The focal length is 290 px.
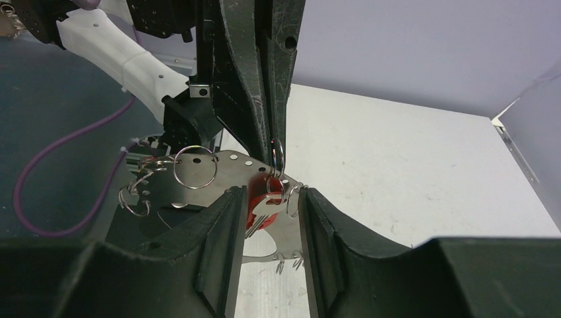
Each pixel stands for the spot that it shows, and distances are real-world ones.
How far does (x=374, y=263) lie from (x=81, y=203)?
1.594 ft

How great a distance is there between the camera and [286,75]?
0.175 meters

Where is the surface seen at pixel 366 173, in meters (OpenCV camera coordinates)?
(0.174, 0.030, 0.569)

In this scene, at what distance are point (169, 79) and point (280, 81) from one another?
28.1cm

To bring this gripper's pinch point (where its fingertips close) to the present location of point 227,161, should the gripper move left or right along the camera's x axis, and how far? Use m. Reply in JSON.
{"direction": "left", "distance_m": 0.025}

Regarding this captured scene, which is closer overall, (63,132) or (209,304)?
(209,304)

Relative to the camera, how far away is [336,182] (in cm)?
54.2

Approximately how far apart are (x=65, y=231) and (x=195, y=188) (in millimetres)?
349

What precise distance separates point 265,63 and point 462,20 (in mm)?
624

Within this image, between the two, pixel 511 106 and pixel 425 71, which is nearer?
pixel 425 71

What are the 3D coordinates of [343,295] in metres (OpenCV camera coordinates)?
(0.015, 0.032, 0.066)

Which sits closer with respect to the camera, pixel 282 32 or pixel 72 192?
pixel 282 32

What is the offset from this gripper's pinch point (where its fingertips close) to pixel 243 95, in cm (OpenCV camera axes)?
(-1.8, -5.6, 2.4)

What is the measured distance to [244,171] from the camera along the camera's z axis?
162 millimetres

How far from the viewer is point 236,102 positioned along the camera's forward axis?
0.620 feet

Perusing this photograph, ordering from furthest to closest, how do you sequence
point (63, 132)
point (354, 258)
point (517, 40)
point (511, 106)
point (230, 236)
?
point (511, 106), point (517, 40), point (63, 132), point (230, 236), point (354, 258)

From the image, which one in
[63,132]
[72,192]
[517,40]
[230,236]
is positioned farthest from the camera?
[517,40]

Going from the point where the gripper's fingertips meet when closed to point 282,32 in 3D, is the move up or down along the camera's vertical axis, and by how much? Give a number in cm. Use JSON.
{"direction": "up", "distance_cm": 9.4}

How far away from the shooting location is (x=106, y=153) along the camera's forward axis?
479mm

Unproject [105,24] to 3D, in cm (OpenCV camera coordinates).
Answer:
(-24.6, -19.0, 40.3)

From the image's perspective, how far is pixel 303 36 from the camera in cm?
62.6

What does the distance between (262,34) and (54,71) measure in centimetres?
59.4

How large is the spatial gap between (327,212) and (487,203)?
25.37 inches

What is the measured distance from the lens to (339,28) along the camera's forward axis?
610 millimetres

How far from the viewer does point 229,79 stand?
0.190m

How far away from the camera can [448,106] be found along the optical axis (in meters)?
0.788

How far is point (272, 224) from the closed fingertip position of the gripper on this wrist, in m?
0.051
